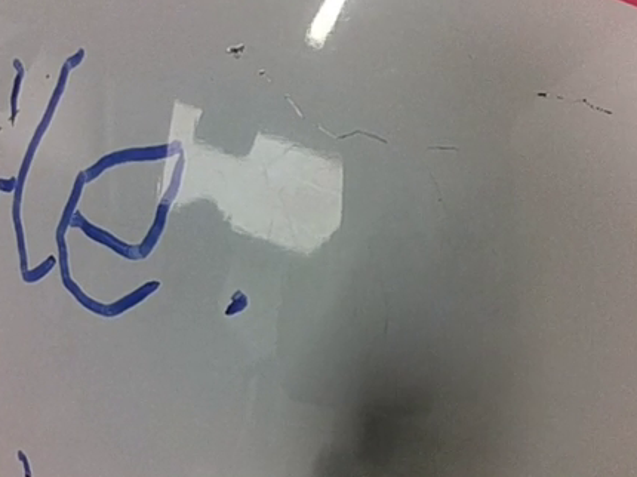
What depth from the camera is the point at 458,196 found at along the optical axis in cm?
11.9

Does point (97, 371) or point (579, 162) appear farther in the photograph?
point (97, 371)

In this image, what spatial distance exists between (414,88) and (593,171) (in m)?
0.05

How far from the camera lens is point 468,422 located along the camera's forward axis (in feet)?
0.42

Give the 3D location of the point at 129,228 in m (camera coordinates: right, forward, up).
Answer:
(-0.051, 0.130, 0.003)

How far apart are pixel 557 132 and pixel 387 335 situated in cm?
6.6

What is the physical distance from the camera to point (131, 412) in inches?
5.52

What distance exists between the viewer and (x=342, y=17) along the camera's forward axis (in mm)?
115

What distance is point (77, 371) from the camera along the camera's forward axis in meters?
0.14

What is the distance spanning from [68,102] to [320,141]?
71mm

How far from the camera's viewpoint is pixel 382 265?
12.4cm

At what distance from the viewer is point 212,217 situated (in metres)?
0.13

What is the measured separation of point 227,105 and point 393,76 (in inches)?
1.61

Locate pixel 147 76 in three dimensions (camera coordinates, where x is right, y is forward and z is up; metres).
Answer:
(-0.044, 0.123, 0.042)

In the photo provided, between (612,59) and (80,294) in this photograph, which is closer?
(612,59)

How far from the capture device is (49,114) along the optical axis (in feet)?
0.42

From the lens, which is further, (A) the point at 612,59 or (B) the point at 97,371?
(B) the point at 97,371

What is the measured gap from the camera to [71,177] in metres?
0.13

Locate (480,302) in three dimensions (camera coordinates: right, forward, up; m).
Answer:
(0.041, 0.122, -0.016)

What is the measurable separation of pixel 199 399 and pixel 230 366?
0.049 ft

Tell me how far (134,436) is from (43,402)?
0.03 m
